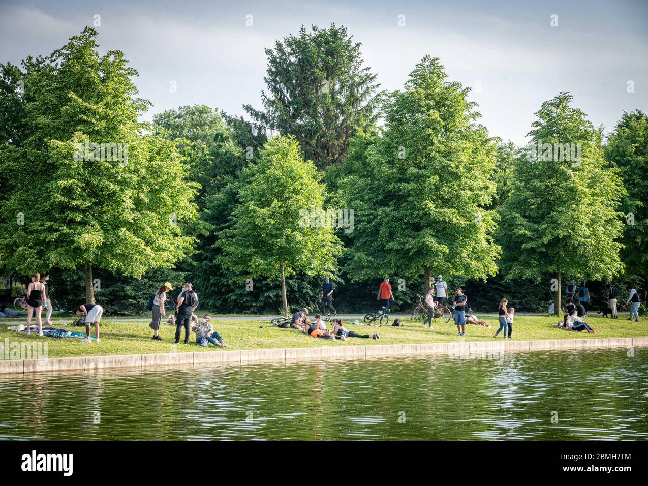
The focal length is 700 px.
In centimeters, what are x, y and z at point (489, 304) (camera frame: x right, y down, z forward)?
(1159, 430, 4924)

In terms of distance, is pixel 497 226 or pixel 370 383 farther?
pixel 497 226

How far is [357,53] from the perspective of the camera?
5971 cm

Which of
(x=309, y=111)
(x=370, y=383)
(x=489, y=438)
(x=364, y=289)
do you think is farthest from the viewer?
(x=309, y=111)

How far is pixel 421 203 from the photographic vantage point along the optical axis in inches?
1403

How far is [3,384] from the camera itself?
16.1 metres

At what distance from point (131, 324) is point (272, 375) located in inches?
411

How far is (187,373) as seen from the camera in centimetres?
1882

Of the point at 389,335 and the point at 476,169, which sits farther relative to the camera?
the point at 476,169

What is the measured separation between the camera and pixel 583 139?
141 feet

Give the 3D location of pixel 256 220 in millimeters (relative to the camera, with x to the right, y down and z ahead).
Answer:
(-3362, -1125, 34949)

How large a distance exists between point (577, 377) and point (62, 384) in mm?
13344

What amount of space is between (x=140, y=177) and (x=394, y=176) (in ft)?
50.5

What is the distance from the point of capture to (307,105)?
58.1 m

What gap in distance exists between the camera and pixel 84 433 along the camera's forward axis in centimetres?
1053

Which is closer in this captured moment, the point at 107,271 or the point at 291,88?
the point at 107,271

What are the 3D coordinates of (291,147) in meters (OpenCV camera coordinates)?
(-1.75, -5.13, 37.85)

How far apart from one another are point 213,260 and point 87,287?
17252 mm

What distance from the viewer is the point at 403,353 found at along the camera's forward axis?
26.1 meters

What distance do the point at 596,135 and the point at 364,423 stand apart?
36972 millimetres

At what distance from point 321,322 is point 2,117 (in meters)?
19.2

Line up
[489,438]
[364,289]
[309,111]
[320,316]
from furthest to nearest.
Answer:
[309,111]
[364,289]
[320,316]
[489,438]

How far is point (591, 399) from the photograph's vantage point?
1511 cm
